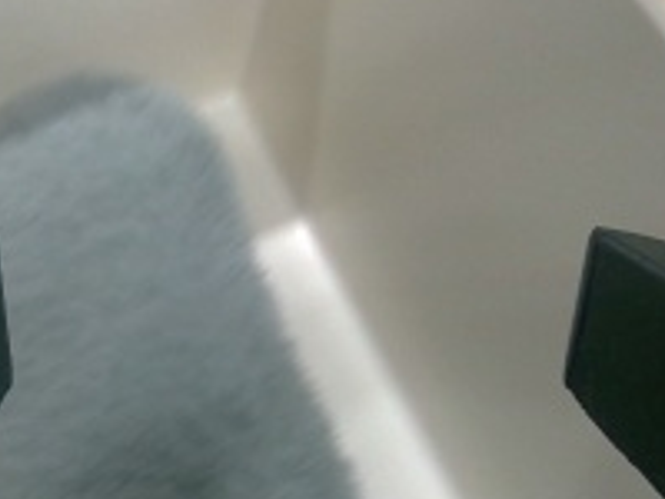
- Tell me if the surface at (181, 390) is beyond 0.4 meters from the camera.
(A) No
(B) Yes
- A
